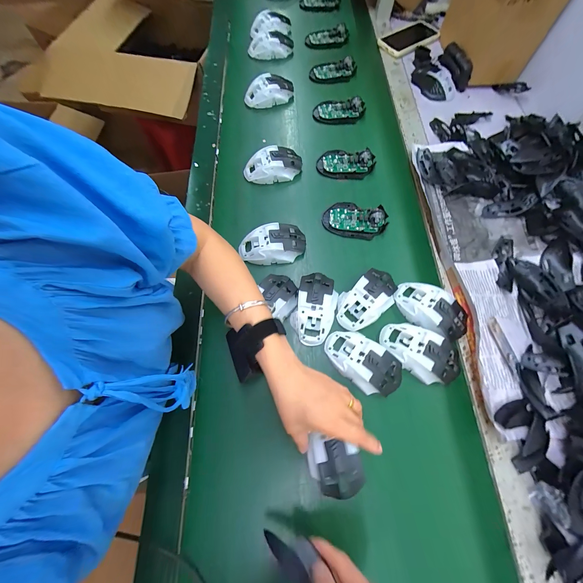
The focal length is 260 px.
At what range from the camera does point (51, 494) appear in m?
0.168

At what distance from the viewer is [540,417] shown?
35.5 centimetres

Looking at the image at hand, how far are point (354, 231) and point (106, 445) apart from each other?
441mm

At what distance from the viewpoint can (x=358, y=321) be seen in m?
0.398

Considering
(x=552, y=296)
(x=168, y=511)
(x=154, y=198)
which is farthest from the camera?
(x=552, y=296)

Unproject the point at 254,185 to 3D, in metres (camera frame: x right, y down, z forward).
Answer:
(-0.077, -0.220, 0.531)

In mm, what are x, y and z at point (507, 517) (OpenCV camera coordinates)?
(272, 285, 323)

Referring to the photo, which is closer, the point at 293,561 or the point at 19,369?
the point at 19,369

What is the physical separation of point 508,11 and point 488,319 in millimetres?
602

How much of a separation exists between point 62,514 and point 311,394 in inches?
8.52

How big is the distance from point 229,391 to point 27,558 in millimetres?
290

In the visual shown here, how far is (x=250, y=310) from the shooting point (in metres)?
0.313

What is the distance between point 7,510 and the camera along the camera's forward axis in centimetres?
14.8

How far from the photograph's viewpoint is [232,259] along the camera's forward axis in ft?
1.088

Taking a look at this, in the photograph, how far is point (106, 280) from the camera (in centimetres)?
20.4

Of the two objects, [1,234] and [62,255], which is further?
[62,255]

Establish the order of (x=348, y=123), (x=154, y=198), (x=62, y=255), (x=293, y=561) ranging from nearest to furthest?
(x=62, y=255), (x=154, y=198), (x=293, y=561), (x=348, y=123)

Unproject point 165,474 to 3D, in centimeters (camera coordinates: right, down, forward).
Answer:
(-17.1, 24.8, 34.7)

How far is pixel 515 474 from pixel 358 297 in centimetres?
30.9

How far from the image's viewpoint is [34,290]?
0.543 feet

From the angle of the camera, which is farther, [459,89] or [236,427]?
[459,89]

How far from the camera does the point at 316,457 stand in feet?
1.008

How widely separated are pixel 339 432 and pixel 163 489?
250 mm
